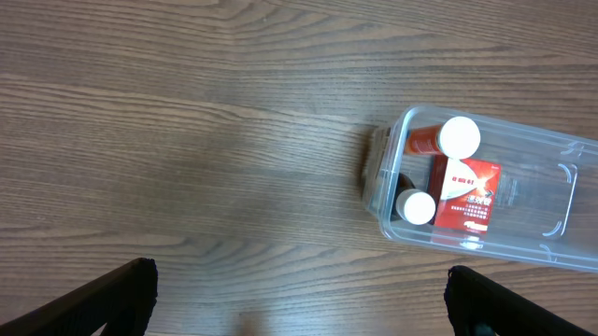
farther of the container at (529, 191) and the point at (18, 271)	The container at (529, 191)
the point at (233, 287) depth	371 millimeters
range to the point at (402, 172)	386 millimeters
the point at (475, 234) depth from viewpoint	362 millimeters
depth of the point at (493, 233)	408 millimeters
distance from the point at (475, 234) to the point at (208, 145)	335 millimeters
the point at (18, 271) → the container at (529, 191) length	641 millimeters
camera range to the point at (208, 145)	356 millimeters
